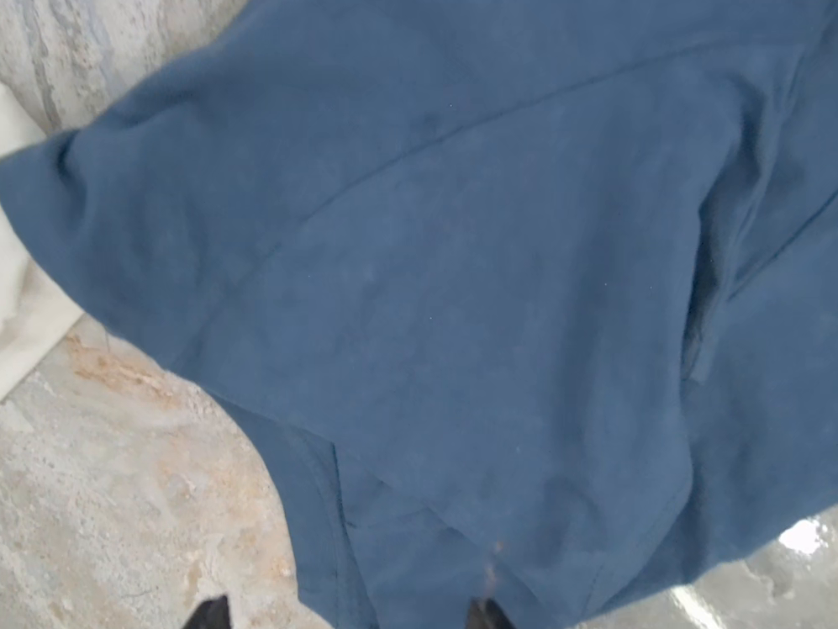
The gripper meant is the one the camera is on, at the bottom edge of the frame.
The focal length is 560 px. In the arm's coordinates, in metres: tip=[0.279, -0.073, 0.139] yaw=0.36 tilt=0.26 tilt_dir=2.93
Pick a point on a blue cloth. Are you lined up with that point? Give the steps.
Blue cloth: pixel (645, 189)
Going straight down, the gripper lands at: (424, 336)
Gap right in the picture ≈ 0.068 m
Gap up in the picture ≈ 0.052 m
Picture right, in the arm's axes = (cos(yaw), sin(yaw)) = (cos(0.36), sin(0.36)) = (0.936, 0.352)
Picture up, in the arm's axes = (-sin(yaw), cos(yaw)) = (-0.352, 0.936)
Move = gap right × picture right + gap up × picture up = 0.068 × (0.936, 0.352) + 0.052 × (-0.352, 0.936) = (0.045, 0.073) m
Goal = tip + move = (0.279, -0.073) + (0.045, 0.073) = (0.324, 0.000) m
Distance to move = √(0.045² + 0.073²) = 0.086 m
Lined up (within 0.02 m)? 0.086 ≥ 0.02, so no
